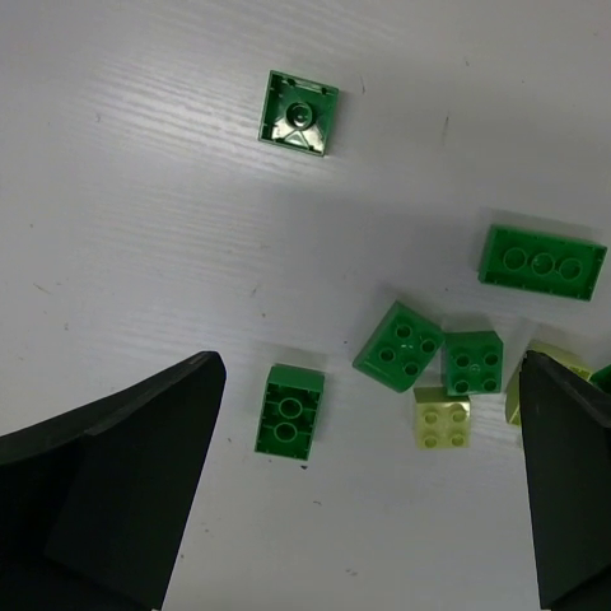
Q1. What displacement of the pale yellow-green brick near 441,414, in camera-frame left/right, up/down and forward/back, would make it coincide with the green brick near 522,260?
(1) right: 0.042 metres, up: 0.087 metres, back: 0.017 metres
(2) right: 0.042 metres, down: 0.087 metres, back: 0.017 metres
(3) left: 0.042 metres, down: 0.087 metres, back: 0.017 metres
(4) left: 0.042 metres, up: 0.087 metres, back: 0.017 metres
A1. 1

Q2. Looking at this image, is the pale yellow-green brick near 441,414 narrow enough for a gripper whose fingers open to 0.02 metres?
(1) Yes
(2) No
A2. 2

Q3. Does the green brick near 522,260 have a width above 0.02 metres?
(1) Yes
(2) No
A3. 1

